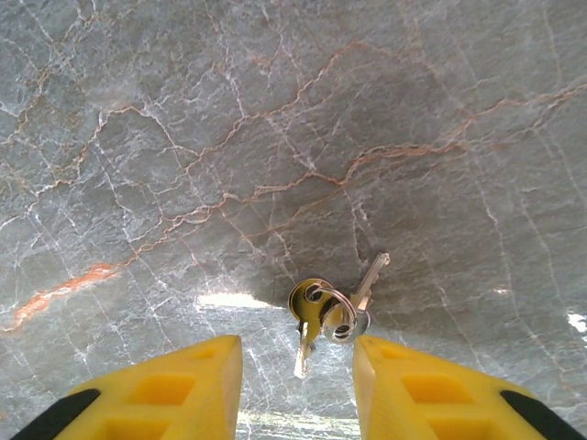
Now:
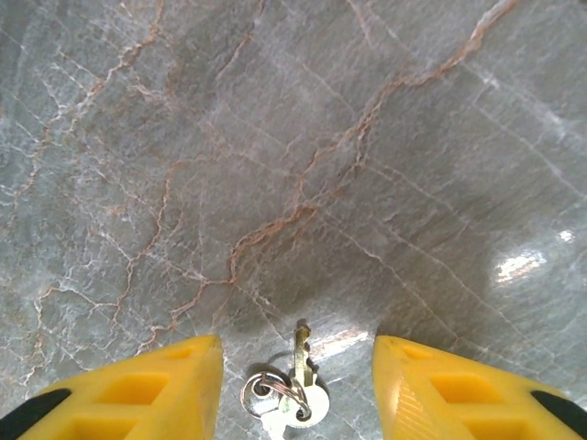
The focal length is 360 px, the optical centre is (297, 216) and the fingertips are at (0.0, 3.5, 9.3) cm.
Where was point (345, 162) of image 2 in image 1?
[522, 122]
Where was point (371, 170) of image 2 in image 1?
[540, 140]
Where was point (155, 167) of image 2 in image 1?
[331, 36]
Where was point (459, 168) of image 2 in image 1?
out of view
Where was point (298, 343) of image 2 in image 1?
[371, 267]
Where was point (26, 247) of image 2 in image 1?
[125, 51]
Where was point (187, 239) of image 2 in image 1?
[320, 123]
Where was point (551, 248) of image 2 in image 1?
out of view
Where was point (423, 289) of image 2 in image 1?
[516, 264]
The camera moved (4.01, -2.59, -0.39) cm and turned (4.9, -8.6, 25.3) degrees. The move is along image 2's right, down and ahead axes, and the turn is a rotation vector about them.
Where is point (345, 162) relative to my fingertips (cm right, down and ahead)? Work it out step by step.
In image 1: (522, 122)
Lens distortion: small
With the camera's turn undone = (522, 122) rotated by (-4.9, 8.6, -25.3) degrees = (532, 41)
Shift in x = 532 - 345 = 187 px
Pixels from centre = 532 - 297 = 235 px
Depth = (focal length · move right - pixels from centre · move ahead) / shift = (360 · 4.01 - 235 · (-0.39)) / 187 = (1443.6 - (-91.65)) / 187 = 1535.25 / 187 = 8.2 cm
Right of the camera = (x - centre x) · depth / focal length = (345 - 297) · 8.2 / 360 = 1.1 cm
Down from the camera = (y - centre y) · depth / focal length = (162 - 216) · 8.2 / 360 = -1.2 cm
Offset = (right, down, depth) - fingertips = (1.1, -1.2, 8.2) - (0.0, 3.5, 9.3) = (1.1, -4.7, -1.1) cm
Between the fingers? no
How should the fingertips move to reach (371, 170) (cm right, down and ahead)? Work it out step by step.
In image 1: (540, 140)
Lens distortion: small
With the camera's turn undone = (540, 140) rotated by (-4.9, 8.6, -25.3) degrees = (561, 48)
Shift in x = 561 - 371 = 190 px
Pixels from centre = 561 - 297 = 264 px
Depth = (focal length · move right - pixels from centre · move ahead) / shift = (360 · 4.01 - 264 · (-0.39)) / 190 = (1443.6 - (-102.96)) / 190 = 1546.56 / 190 = 8.1 cm
Right of the camera = (x - centre x) · depth / focal length = (371 - 297) · 8.1 / 360 = 1.7 cm
Down from the camera = (y - centre y) · depth / focal length = (170 - 216) · 8.1 / 360 = -1.0 cm
Offset = (right, down, depth) - fingertips = (1.7, -1.0, 8.1) - (0.0, 3.5, 9.3) = (1.7, -4.5, -1.2) cm
Between the fingers? no
